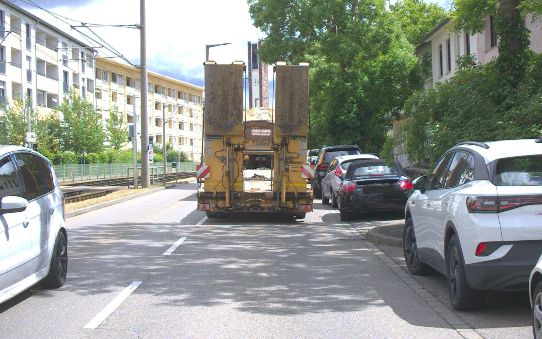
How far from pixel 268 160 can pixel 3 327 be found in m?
23.9

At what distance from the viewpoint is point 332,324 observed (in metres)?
8.86

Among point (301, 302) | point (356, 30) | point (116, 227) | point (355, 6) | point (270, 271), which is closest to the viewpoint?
point (301, 302)

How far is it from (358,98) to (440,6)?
24023mm

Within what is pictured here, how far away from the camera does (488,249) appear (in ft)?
28.2

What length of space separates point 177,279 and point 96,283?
98 cm

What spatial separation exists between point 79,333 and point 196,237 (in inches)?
373

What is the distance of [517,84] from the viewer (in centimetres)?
1629

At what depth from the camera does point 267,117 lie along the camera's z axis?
3178cm

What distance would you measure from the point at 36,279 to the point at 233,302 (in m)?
2.02

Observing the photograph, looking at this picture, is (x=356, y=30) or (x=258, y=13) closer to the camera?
(x=356, y=30)

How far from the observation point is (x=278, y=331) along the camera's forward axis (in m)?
8.45

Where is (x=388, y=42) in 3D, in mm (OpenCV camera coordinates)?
(5399, -5590, 44005)

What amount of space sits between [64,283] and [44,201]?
46.1 inches

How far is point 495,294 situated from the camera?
8639 millimetres

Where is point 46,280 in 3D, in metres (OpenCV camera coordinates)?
(-2.35, 1.20, 10.22)

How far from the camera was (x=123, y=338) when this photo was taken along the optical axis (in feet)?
26.5

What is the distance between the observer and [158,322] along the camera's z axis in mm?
8856

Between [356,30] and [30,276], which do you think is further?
[356,30]

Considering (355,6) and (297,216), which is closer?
(297,216)

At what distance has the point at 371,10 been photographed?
1669 inches

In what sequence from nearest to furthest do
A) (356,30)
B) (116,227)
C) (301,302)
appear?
(301,302) < (116,227) < (356,30)

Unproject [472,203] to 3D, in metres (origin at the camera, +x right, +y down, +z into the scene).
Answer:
(1.87, 0.34, 8.88)
